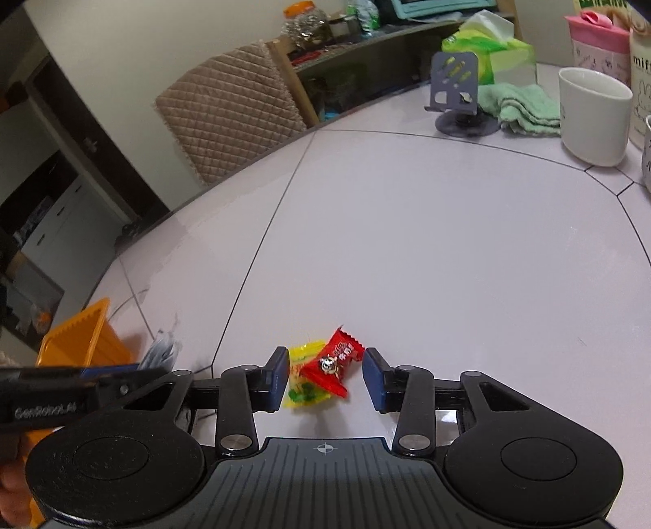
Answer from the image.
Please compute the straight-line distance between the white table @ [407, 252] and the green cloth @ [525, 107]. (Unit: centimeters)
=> 23
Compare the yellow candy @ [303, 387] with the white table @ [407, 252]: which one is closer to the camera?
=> yellow candy
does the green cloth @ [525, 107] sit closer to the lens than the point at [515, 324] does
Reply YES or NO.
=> NO.
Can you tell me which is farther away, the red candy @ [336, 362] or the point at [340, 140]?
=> point at [340, 140]
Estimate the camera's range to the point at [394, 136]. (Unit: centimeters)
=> 35
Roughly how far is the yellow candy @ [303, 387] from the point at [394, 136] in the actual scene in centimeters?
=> 32
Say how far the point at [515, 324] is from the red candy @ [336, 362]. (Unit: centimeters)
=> 12
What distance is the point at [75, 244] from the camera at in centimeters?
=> 184
